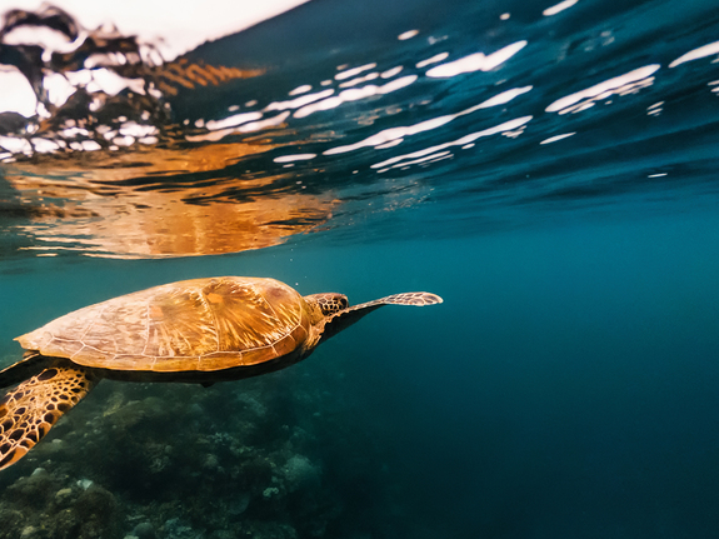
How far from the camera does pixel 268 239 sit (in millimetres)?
20535

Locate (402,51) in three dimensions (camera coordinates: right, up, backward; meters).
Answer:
(0.46, 3.26, -5.94)

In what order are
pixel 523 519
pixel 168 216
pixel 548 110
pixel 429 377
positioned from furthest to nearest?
1. pixel 429 377
2. pixel 523 519
3. pixel 168 216
4. pixel 548 110

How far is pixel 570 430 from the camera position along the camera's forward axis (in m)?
25.3

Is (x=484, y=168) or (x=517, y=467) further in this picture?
(x=517, y=467)

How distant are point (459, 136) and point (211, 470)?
1139 centimetres

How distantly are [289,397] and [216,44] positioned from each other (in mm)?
14642

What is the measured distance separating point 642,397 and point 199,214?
38.4 meters

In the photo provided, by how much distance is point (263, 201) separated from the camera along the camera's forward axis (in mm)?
12556

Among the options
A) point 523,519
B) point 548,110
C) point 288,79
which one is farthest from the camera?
point 523,519

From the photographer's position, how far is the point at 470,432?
2239cm

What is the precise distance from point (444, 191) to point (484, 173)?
2442 millimetres

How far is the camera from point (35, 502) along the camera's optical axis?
673 cm

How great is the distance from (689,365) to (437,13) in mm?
54360

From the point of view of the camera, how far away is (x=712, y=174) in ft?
65.3

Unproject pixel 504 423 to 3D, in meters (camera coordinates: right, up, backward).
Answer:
(8.28, -9.72, -24.85)

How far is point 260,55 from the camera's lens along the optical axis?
202 inches

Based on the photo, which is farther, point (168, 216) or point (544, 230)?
point (544, 230)

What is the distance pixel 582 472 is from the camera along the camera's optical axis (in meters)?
19.3

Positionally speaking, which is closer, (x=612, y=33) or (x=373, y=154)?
(x=612, y=33)

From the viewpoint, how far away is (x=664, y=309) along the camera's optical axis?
8798cm

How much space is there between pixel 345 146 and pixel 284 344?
20.2ft

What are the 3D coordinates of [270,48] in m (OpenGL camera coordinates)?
(-1.36, 3.08, -5.05)
